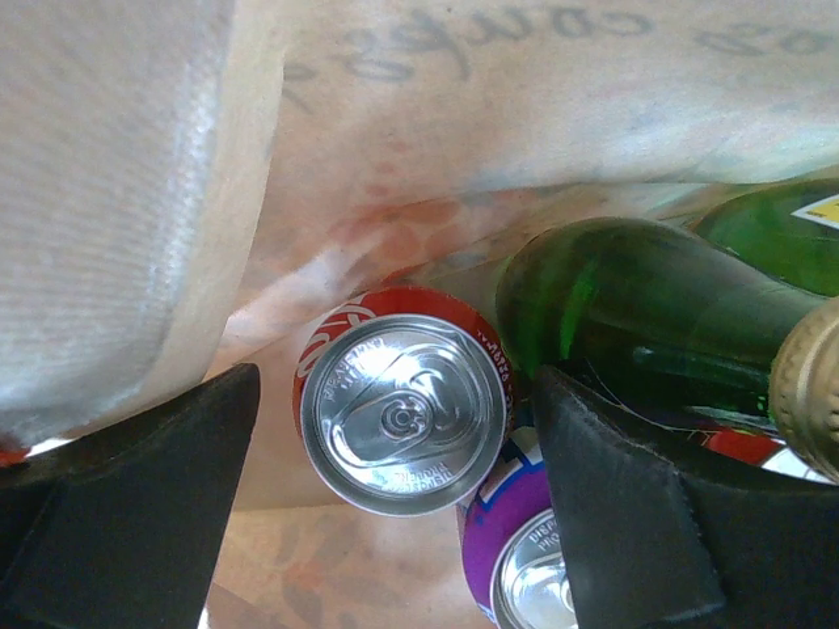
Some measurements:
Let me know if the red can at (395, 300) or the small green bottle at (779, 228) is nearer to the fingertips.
red can
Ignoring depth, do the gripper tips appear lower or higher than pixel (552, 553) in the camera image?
higher
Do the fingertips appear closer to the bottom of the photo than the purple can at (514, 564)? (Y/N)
N
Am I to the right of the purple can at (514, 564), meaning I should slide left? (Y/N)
N
